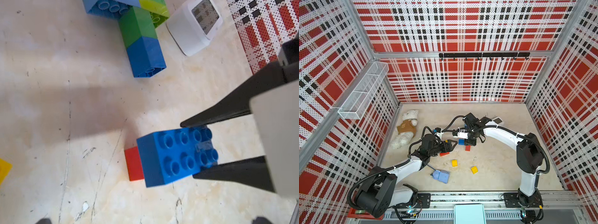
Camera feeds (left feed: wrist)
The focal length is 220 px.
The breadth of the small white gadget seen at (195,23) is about 8 centimetres.
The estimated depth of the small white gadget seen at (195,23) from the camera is 35 centimetres.
